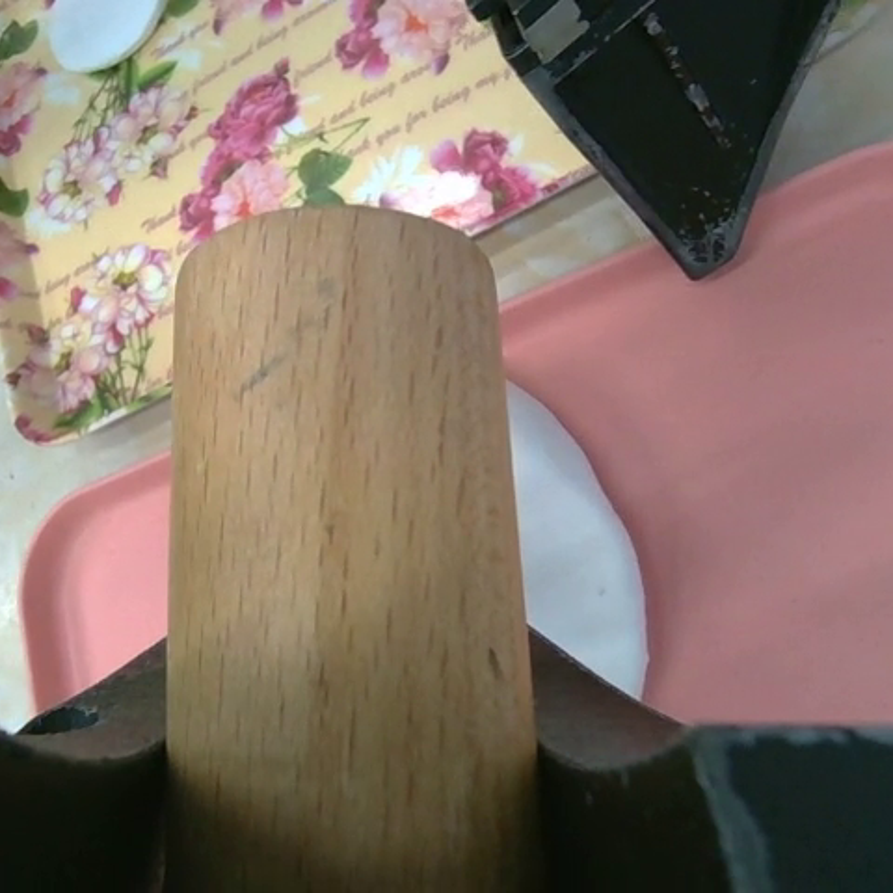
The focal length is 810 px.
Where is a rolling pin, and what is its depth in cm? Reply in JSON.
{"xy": [350, 698], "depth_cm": 6.3}
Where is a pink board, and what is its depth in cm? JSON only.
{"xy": [871, 417], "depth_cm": 19.1}
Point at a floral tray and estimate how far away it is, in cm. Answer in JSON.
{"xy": [285, 103], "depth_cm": 27.2}
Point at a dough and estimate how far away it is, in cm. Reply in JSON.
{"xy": [581, 562], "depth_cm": 20.2}
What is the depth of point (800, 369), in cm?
19.9
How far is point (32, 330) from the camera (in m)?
0.297
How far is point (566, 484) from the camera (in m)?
0.206
